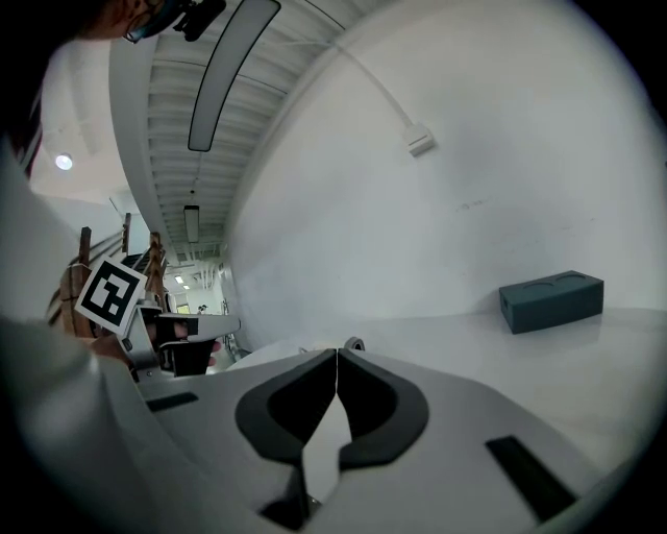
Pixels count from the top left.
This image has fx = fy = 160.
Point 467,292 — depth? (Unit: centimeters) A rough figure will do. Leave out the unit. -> 39
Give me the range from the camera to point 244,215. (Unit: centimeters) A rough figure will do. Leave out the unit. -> 170
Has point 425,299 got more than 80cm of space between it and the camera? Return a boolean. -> False
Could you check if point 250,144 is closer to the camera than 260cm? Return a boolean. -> True
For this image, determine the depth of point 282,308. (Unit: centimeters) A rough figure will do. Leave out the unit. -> 122
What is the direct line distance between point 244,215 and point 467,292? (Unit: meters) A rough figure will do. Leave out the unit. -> 2.11
